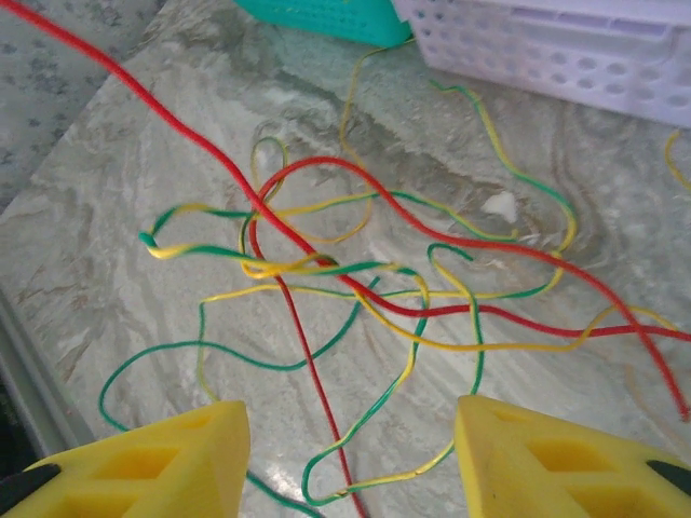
- What's the forward offset of the teal basket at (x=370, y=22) from the fingertips along the tool axis?
1: 0.465 metres
2: 0.273 metres
3: 0.790 metres
- 2: 0.273 metres
- What is the up/down distance the TCP must travel in the tool frame to align with the teal basket?
1: up by 0.098 metres
2: down by 0.098 metres
- 1: up by 0.098 metres
- How far sideways must you move the gripper to be aligned with the teal basket?
- right by 0.017 metres
